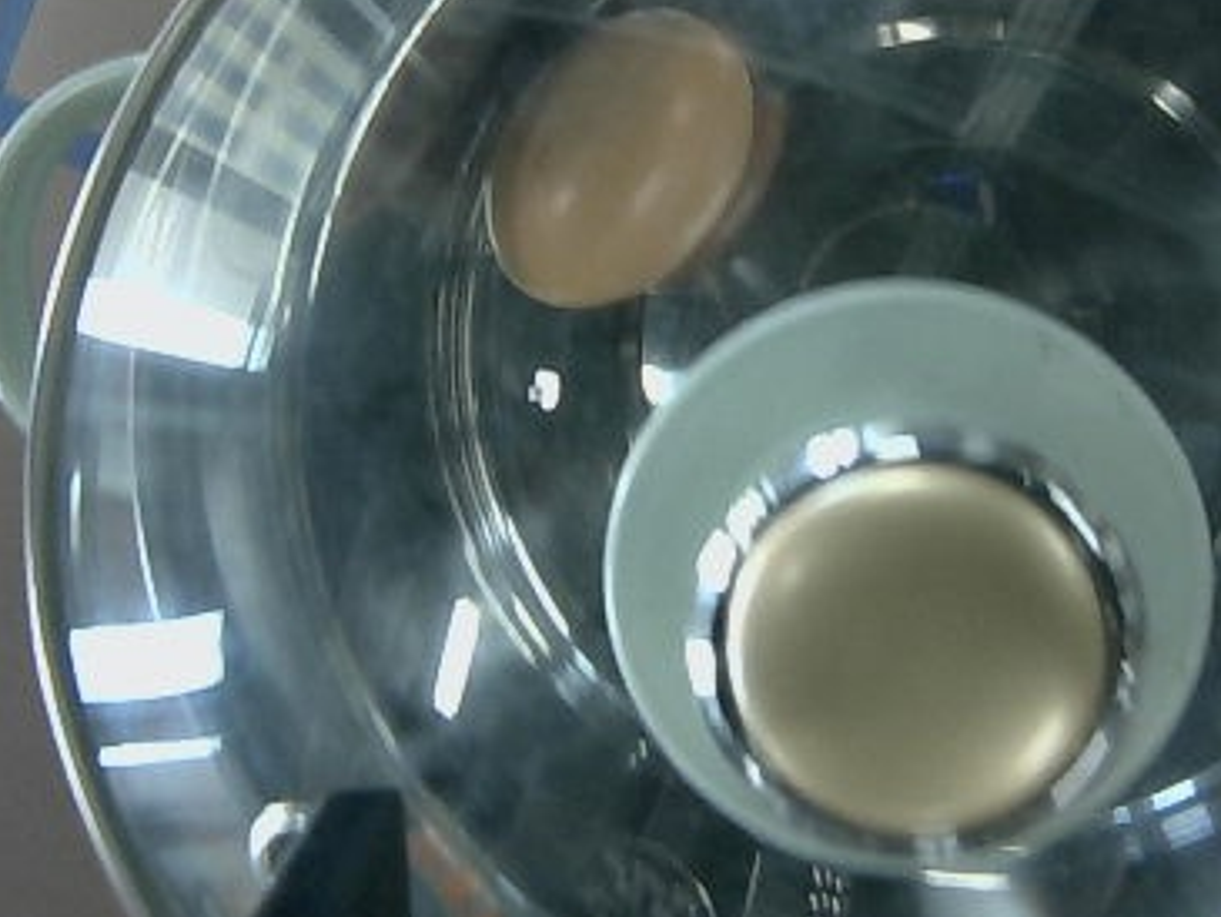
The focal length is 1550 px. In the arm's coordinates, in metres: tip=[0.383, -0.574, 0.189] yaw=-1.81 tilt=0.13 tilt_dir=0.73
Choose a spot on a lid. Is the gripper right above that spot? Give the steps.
Lid: at (1028, 359)
Where the gripper would land: (867, 815)
Error right in the picture ~ 0.017 m
Error up in the picture ~ 0.047 m
Picture right, in the arm's axes = (cos(yaw), sin(yaw)) = (cos(-1.81), sin(-1.81)) = (-0.237, -0.972)
Picture up, in the arm's axes = (-sin(yaw), cos(yaw)) = (0.972, -0.237)
Move = error right * picture right + error up * picture up = 0.017 * (-0.237, -0.972) + 0.047 * (0.972, -0.237) = (0.042, -0.028) m
Target = tip + move = (0.383, -0.574) + (0.042, -0.028) = (0.425, -0.602) m
Length of the move = sqrt(0.042**2 + (-0.028)**2) = 0.050 m
Lined up (within 0.02 m)? 0.050 >= 0.02, so no
